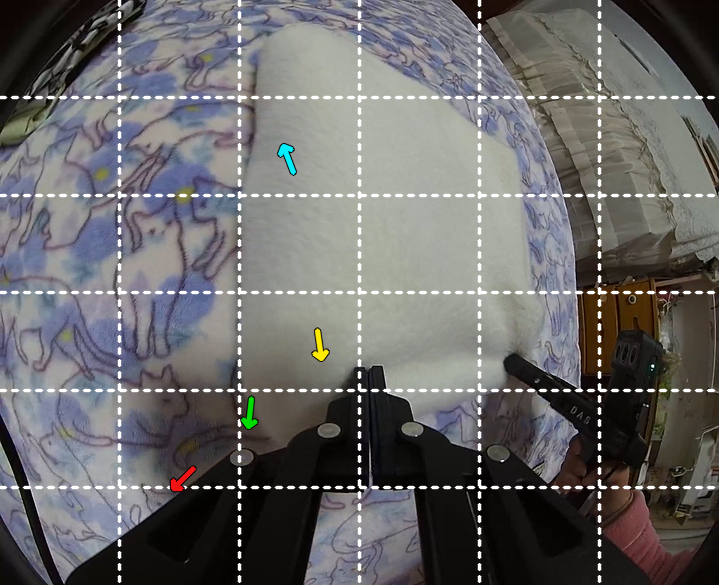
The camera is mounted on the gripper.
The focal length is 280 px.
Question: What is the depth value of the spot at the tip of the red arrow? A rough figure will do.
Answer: 13 cm

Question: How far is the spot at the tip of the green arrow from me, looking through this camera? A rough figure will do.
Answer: 16 cm

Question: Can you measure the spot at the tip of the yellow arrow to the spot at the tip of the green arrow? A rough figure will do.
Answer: 9 cm

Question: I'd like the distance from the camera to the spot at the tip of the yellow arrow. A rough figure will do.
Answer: 12 cm

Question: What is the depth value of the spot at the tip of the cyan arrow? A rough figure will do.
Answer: 12 cm

